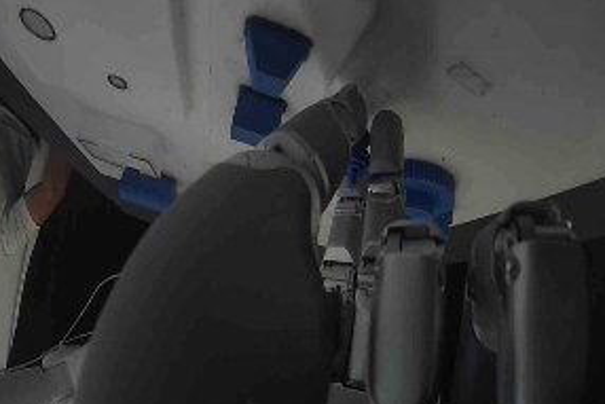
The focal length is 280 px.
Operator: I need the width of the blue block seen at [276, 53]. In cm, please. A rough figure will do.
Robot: The blue block seen at [276, 53]: about 2cm.
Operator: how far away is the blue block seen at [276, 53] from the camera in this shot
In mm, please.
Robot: Approximately 84mm.
